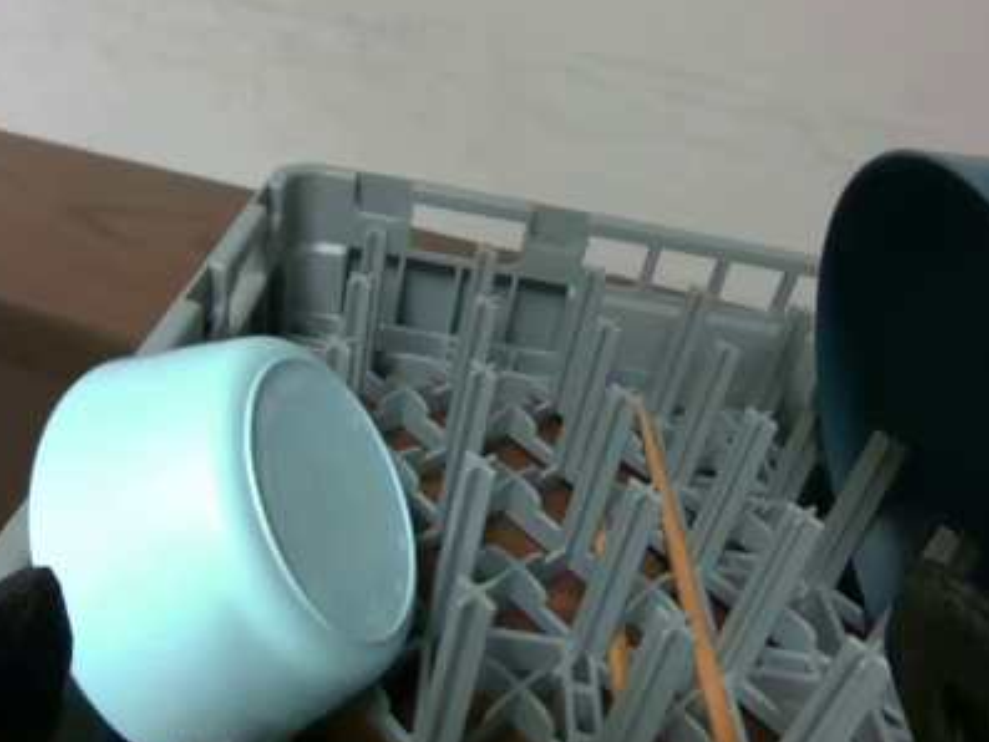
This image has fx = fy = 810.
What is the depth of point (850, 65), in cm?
53.4
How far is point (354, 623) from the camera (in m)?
0.203
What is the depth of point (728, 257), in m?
0.442
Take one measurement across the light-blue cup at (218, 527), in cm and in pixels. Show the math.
Physical size ~ 10.1 cm
Edge pixels: (155, 357), (294, 733)
Size in pixels = sqrt((294 - 155)**2 + (733 - 357)**2) = 401 px
